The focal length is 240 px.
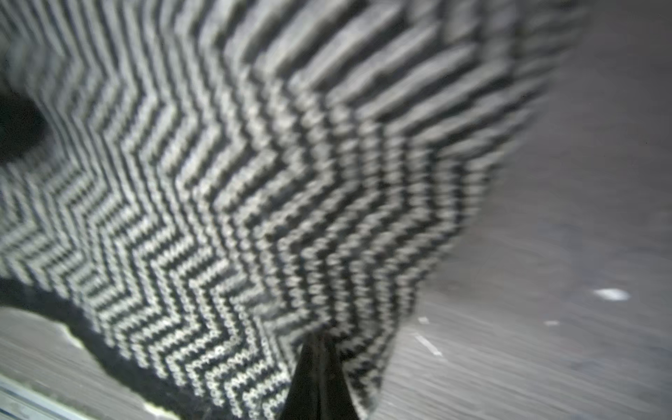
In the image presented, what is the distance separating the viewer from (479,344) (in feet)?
0.35

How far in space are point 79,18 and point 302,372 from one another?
0.13 meters

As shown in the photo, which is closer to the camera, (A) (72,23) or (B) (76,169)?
(A) (72,23)

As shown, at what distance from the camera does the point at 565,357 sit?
0.332 feet

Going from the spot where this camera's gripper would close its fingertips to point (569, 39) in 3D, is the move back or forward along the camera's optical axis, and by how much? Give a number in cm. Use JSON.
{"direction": "back", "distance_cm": 2.2}

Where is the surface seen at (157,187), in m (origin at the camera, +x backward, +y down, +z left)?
(-0.090, -0.008, 0.065)

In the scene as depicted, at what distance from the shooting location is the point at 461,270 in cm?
10.0

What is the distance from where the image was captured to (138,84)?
0.08 metres

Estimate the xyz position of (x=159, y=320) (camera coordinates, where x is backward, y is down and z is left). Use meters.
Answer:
(-0.118, 0.051, 0.084)

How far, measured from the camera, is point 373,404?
61 mm

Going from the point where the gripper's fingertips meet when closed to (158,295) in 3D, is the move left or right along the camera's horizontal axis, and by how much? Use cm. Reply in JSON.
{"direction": "left", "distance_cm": 8.2}

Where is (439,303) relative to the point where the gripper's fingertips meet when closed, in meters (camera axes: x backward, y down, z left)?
(-0.010, -0.012, -0.050)

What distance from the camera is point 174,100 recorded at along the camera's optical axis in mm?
75

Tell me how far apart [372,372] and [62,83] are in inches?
6.75

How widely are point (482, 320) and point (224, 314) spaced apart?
0.388 ft

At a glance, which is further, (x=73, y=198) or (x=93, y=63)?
(x=73, y=198)

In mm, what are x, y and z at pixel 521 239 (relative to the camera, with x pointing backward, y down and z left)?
(-92, 10, -76)

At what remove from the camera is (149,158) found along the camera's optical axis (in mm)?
86

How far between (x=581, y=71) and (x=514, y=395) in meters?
0.13

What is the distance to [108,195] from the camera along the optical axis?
0.319ft

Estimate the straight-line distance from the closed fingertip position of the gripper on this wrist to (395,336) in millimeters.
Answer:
36

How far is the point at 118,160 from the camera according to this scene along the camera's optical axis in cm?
9.0

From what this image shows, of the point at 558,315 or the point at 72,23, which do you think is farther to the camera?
the point at 558,315

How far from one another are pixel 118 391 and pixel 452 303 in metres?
0.24

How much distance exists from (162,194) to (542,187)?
0.467 ft
